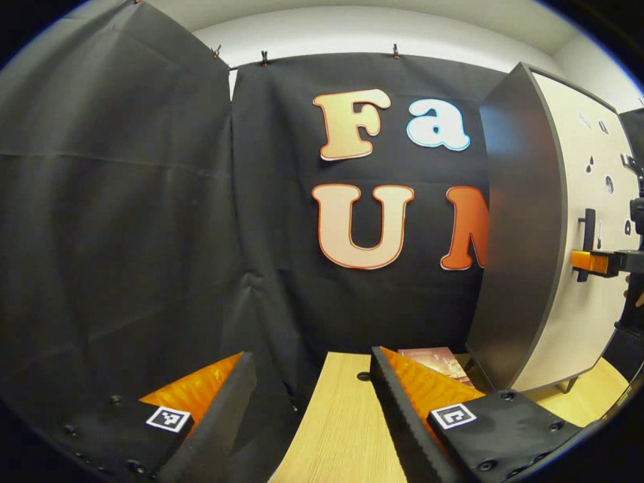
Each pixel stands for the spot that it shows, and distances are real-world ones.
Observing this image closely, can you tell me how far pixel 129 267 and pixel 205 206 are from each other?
32.6 cm

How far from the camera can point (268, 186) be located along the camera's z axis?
862 mm

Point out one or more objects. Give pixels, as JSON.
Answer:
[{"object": "door handle", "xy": [588, 232]}, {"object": "pale wooden table", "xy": [343, 442]}, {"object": "cabinet", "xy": [532, 237]}]

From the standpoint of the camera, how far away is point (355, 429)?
464 mm

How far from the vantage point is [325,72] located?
79.7 centimetres

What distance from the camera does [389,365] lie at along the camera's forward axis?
0.121 meters

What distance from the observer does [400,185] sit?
79.1cm

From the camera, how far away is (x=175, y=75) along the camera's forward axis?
482 millimetres

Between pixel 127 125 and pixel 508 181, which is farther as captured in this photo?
pixel 508 181

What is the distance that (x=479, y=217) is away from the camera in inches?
28.63

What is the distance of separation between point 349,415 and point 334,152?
0.929 meters

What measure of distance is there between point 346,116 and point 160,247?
0.772 metres

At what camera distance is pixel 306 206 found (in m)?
0.873

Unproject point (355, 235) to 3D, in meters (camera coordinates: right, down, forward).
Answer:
(0.112, -0.021, 0.845)

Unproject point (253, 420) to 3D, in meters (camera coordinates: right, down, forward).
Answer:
(-0.264, 0.825, 0.748)

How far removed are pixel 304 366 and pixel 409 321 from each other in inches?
20.99

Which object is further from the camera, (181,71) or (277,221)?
(277,221)

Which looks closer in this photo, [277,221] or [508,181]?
[508,181]
